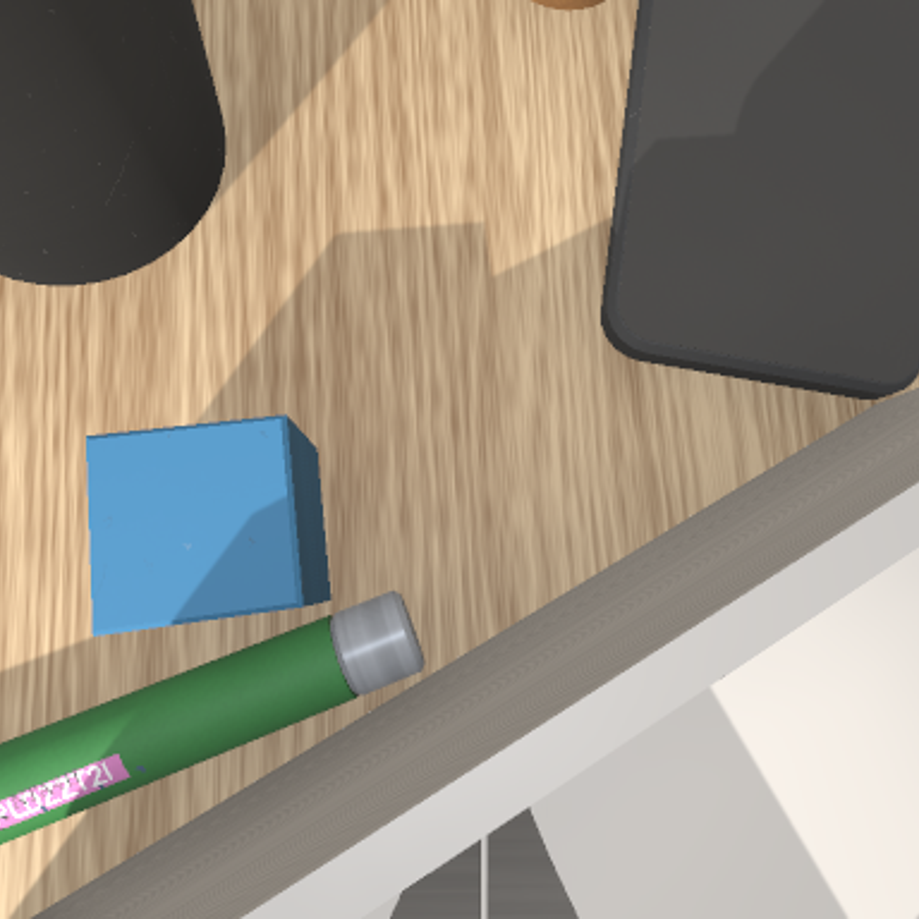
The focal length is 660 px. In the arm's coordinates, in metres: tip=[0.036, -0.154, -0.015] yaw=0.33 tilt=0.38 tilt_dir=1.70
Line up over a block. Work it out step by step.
Block: at (204, 522)
Going straight down, the gripper lands at: (474, 761)
Gap right in the image ≈ -0.042 m
Gap up in the image ≈ 0.042 m
Image right, in the arm's axes = (cos(yaw), sin(yaw)) = (cos(0.33), sin(0.33)) = (0.946, 0.324)
Image up, in the arm's axes = (-sin(yaw), cos(yaw)) = (-0.324, 0.946)
Move = gap right · image right + gap up · image up = -0.042 · (0.946, 0.324) + 0.042 · (-0.324, 0.946) = (-0.053, 0.026) m
Goal = tip + move = (0.036, -0.154) + (-0.053, 0.026) = (-0.017, -0.128) m
Length of the move = √((-0.053)² + 0.026²) = 0.059 m
Already lined up (within 0.02 m)? 0.059 ≥ 0.02, so no
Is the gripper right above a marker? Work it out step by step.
Marker: at (142, 738)
Going straight down, the gripper lands at: (474, 761)
Gap right in the image ≈ -0.053 m
Gap up in the image ≈ 0.009 m
Image right, in the arm's axes = (cos(yaw), sin(yaw)) = (cos(0.33), sin(0.33)) = (0.946, 0.324)
Image up, in the arm's axes = (-sin(yaw), cos(yaw)) = (-0.324, 0.946)
Move = gap right · image right + gap up · image up = -0.053 · (0.946, 0.324) + 0.009 · (-0.324, 0.946) = (-0.053, -0.009) m
Goal = tip + move = (0.036, -0.154) + (-0.053, -0.009) = (-0.017, -0.163) m
Length of the move = √((-0.053)² + (-0.009)²) = 0.054 m
Lined up (within 0.02 m)? 0.054 ≥ 0.02, so no
